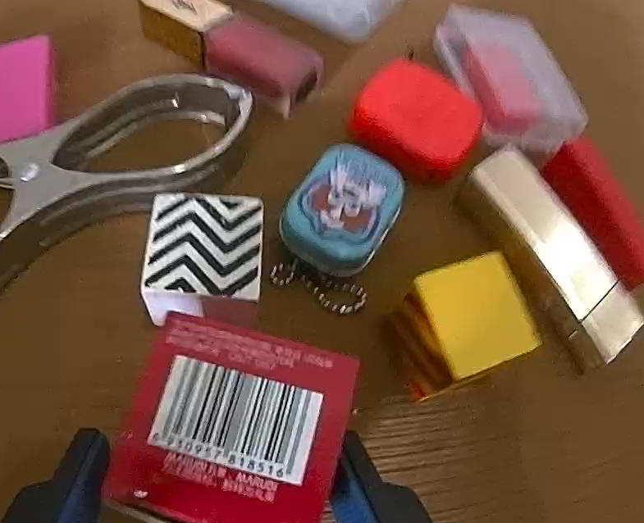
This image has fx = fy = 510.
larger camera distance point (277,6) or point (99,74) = point (277,6)
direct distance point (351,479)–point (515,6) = 0.27 m
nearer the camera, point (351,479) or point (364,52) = point (351,479)
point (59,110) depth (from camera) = 0.17 m
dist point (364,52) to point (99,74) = 0.11 m
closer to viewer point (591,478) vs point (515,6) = point (591,478)
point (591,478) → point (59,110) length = 0.24 m
